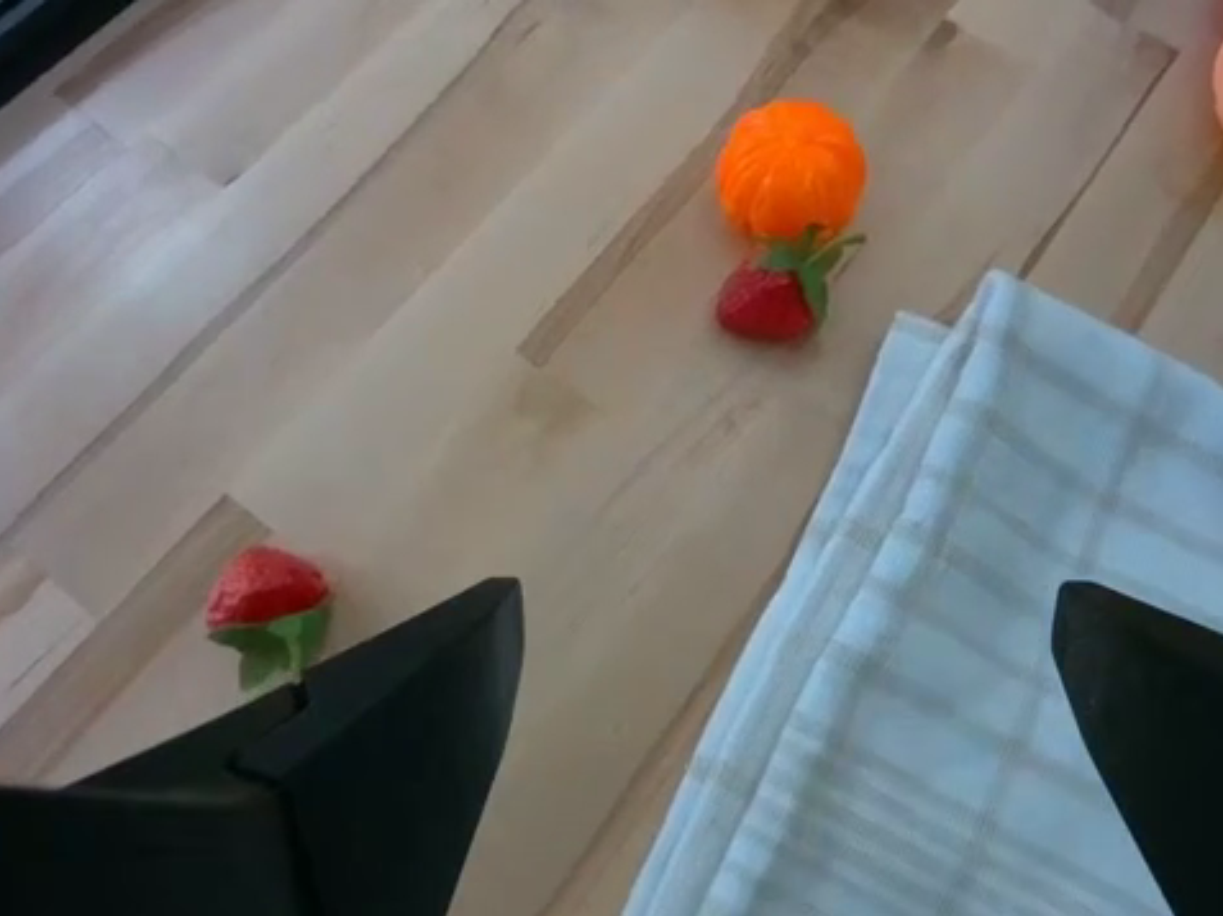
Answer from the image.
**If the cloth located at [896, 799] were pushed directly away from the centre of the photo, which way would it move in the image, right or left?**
right

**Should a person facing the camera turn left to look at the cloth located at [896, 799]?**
yes

